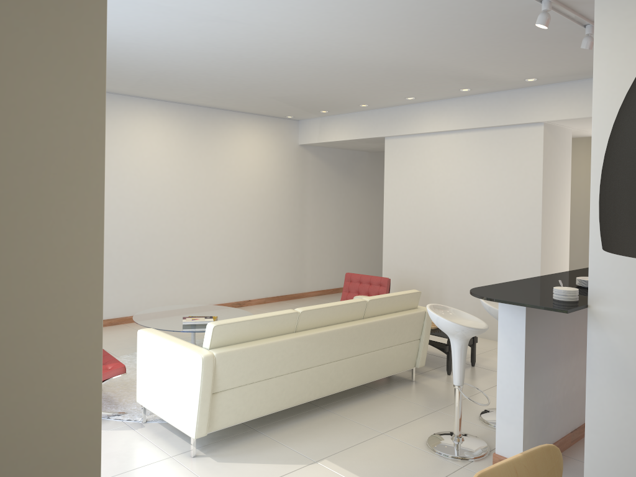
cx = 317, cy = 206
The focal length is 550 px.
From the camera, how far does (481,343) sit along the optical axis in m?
6.97

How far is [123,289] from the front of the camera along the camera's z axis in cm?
768

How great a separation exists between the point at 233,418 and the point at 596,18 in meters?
3.47

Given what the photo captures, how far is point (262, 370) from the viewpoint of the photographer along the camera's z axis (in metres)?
4.01

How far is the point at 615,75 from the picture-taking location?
3021 mm

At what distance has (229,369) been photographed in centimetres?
379

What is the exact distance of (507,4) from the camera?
3.92m

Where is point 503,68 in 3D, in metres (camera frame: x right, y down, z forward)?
(1.94, -1.45, 5.76)

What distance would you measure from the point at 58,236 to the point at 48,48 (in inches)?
20.5

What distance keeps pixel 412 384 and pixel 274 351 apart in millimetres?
1904

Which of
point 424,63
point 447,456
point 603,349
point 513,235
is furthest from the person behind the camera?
point 513,235

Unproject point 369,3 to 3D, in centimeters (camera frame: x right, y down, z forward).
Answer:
(37, -145, 394)

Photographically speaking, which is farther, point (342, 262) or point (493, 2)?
point (342, 262)

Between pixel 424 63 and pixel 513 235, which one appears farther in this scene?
pixel 513 235

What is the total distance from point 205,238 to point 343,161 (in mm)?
3328

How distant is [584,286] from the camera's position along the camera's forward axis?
3.75 meters

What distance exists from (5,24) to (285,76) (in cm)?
500

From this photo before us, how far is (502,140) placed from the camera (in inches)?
277

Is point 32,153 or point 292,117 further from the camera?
point 292,117

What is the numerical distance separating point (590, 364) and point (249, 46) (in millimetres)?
3804

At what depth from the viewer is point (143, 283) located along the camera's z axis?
7876mm

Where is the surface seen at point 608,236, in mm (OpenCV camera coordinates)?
(450, 47, 850)

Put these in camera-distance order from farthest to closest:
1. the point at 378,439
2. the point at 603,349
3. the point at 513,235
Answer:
the point at 513,235, the point at 378,439, the point at 603,349
